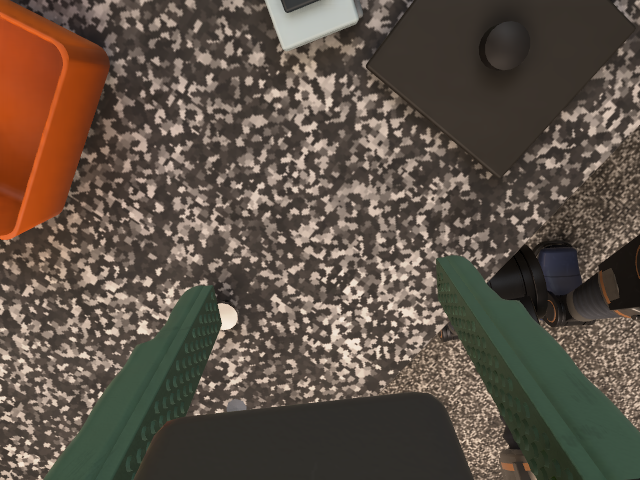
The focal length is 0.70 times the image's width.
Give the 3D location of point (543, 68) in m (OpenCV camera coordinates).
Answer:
(0.125, -0.096, 0.254)

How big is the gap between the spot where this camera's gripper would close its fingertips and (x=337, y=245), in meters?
0.131

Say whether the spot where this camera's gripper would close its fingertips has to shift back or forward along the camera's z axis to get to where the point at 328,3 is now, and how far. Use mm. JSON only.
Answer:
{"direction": "forward", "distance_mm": 70}

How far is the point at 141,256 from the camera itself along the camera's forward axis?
0.982ft

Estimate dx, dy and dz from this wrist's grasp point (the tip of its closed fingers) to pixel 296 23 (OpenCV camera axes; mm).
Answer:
(-15, -134, 73)

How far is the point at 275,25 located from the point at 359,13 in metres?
0.047

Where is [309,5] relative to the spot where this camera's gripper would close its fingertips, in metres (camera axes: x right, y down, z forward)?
(-0.008, -0.142, 0.071)

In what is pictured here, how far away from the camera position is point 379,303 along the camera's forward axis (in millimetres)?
311

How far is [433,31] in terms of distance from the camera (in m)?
0.248

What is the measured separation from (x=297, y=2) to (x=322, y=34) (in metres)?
0.020

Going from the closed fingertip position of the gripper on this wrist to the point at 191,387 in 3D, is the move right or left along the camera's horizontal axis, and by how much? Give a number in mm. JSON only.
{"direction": "left", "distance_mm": 39}

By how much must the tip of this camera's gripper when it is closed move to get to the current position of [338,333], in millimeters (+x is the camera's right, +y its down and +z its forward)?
(11, 47, 151)

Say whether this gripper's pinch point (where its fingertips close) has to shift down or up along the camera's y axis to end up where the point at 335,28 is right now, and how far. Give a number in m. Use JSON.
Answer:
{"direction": "up", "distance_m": 0.132}

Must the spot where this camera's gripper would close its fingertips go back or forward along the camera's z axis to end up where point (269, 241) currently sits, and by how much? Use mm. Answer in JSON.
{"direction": "forward", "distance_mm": 129}

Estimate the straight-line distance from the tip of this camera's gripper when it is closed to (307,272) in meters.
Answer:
0.136

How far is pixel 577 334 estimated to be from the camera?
114.4 centimetres

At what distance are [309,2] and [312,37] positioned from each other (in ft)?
0.055

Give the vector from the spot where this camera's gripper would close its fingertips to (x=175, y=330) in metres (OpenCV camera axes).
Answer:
(-0.045, 0.008, -0.033)

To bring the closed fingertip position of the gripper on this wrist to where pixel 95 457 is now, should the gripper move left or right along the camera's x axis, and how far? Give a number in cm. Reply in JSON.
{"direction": "left", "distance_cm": 4.6}

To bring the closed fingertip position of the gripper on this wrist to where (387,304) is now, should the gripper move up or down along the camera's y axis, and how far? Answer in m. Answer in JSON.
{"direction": "down", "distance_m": 0.025}
